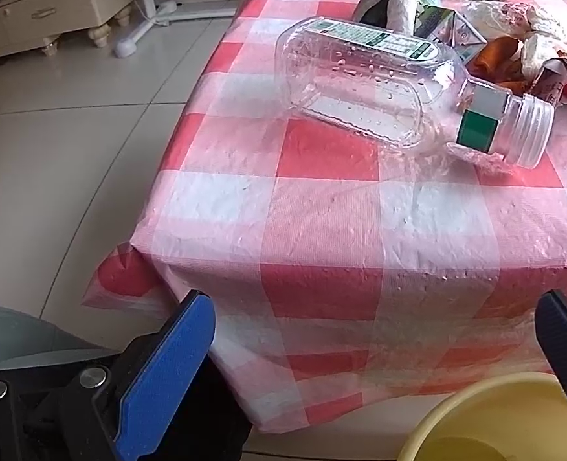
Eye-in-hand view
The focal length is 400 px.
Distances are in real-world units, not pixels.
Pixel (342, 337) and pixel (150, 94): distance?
about 104.2 cm
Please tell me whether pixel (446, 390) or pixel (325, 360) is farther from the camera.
pixel (446, 390)
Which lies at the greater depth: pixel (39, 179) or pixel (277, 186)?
pixel (39, 179)
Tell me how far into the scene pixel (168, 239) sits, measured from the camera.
about 19.2 cm
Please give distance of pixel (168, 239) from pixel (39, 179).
about 93.9 cm
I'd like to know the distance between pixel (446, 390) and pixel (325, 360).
about 14.8 cm
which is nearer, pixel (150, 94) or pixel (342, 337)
pixel (342, 337)
